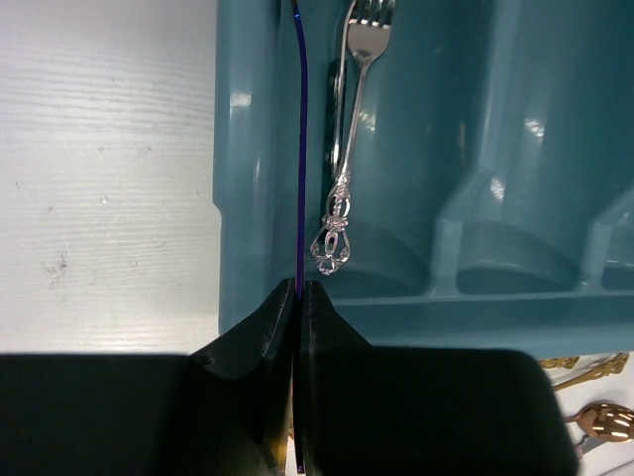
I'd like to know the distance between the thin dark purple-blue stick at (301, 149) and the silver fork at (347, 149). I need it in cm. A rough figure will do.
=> 3 centimetres
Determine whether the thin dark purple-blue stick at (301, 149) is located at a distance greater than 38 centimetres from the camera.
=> no
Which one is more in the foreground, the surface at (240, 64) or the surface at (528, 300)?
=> the surface at (240, 64)
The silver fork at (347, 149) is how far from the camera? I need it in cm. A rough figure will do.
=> 24 centimetres
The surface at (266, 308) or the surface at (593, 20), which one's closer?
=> the surface at (266, 308)
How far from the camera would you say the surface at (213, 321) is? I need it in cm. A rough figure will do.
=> 26 centimetres
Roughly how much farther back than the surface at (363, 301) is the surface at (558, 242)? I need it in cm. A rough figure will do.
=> 5 centimetres
